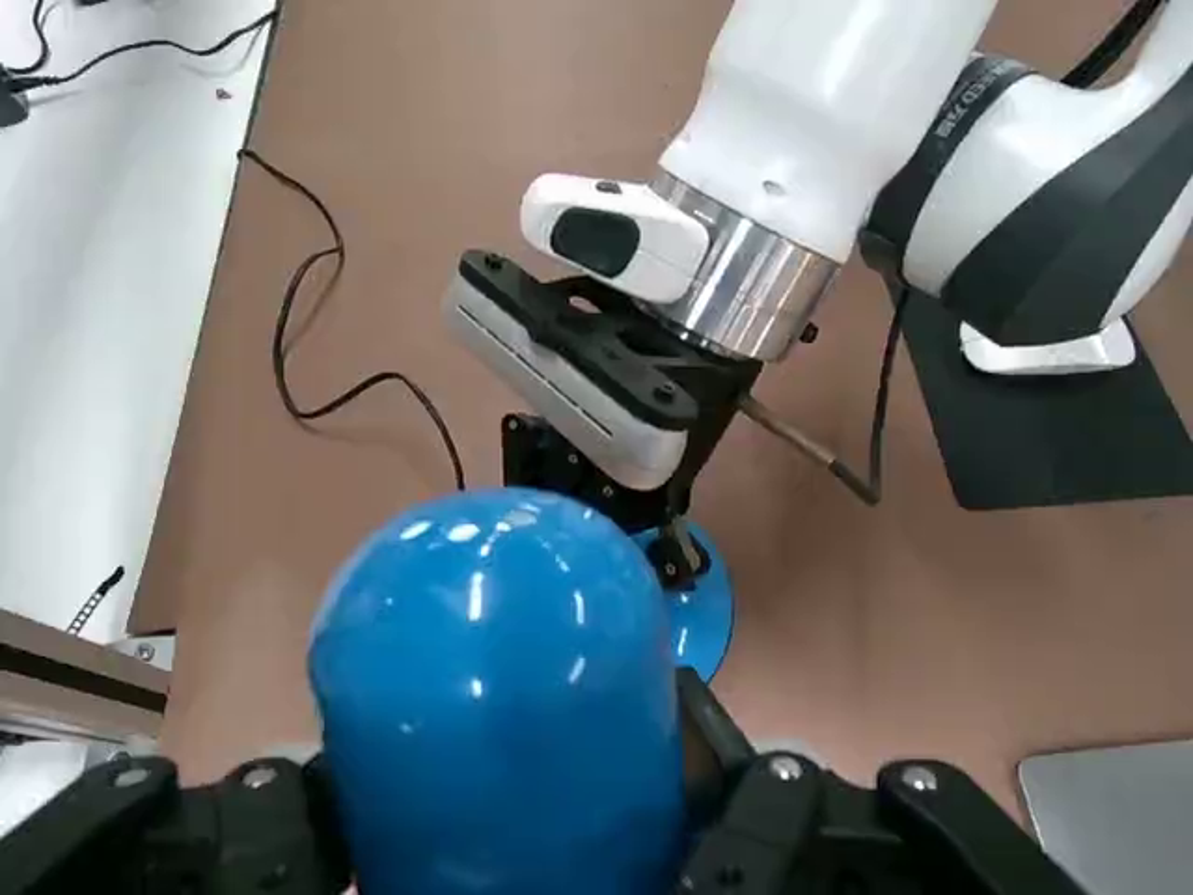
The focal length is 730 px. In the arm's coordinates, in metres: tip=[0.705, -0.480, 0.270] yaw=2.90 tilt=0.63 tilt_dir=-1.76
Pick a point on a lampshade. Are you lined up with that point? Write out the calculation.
Lampshade: pixel (496, 653)
Spot straight below the gripper: (561, 692)
Offset right in the image ~ -0.001 m
Offset up in the image ~ -0.008 m (measured parallel to the ground, though from here the point appears above the landing spot)
Image right, in the arm's axes = (cos(yaw), sin(yaw)) = (cos(2.90), sin(2.90)) = (-0.971, 0.239)
Image up, in the arm's axes = (-sin(yaw), cos(yaw)) = (-0.239, -0.971)
Move = offset right * image right + offset up * image up = -0.001 * (-0.971, 0.239) + (-0.008) * (-0.239, -0.971) = (0.003, 0.008) m
New position = tip + move = (0.705, -0.480) + (0.003, 0.008) = (0.708, -0.472) m
Distance to move = sqrt(0.003**2 + 0.008**2) = 0.009 m
Lined up (within 0.02 m)? 0.009 < 0.02, so yes
